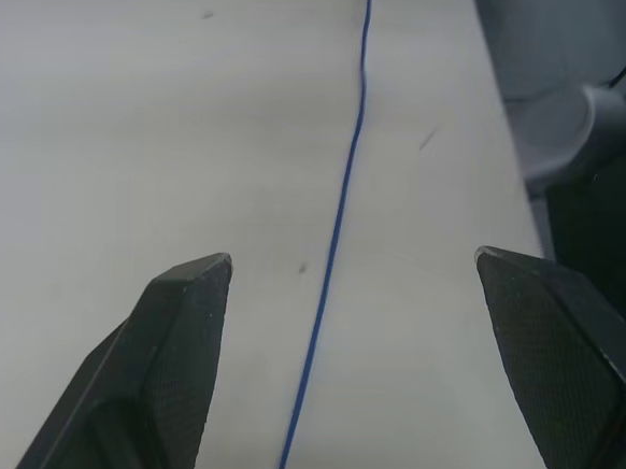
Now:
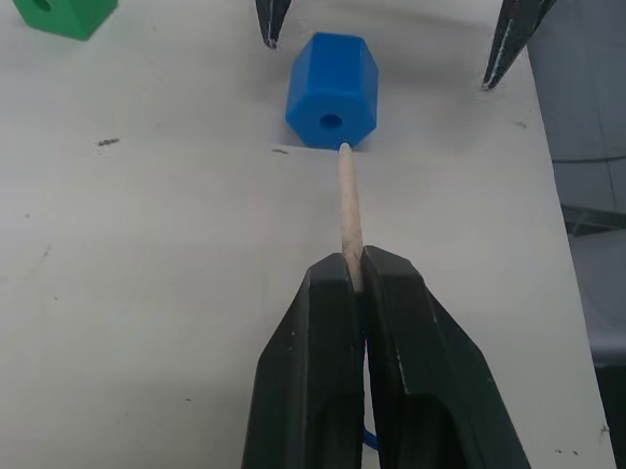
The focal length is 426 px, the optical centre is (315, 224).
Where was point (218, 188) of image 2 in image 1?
[286, 22]
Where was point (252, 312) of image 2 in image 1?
[319, 77]
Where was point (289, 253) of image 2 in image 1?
[335, 49]
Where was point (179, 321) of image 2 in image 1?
[280, 83]
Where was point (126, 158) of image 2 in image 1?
[225, 12]
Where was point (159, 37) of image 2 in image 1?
out of view
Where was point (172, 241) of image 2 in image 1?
[266, 48]
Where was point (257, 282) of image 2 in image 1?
[319, 64]
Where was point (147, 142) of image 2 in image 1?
[236, 3]
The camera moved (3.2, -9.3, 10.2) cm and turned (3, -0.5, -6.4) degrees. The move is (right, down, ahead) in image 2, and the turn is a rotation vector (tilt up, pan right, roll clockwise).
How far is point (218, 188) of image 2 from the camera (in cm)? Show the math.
Match in image 1: (286, 22)
Lens distortion: small
With the camera's turn undone = (286, 22) rotated by (-3, 0.5, 6.4) degrees = (311, 47)
Disparity in y = 47 - 188 = -141 px
Pixels from centre = 47 - 224 = -177 px
Depth = (focal length × move down - pixels from centre × move ahead) / disparity = (426 × (-9.3) - (-177) × 10.2) / (-141) = (-3961.8 - (-1805.4)) / (-141) = -2156.4 / (-141) = 15.3 cm
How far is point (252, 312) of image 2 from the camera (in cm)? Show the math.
Match in image 1: (319, 77)
Lens distortion: small
With the camera's turn undone = (319, 77) rotated by (-3, 0.5, 6.4) degrees = (337, 103)
Disparity in y = 103 - 312 = -209 px
Pixels from centre = 103 - 224 = -121 px
Depth = (focal length × move down - pixels from centre × move ahead) / disparity = (426 × (-9.3) - (-121) × 10.2) / (-209) = (-3961.8 - (-1234.2)) / (-209) = -2727.6 / (-209) = 13.1 cm
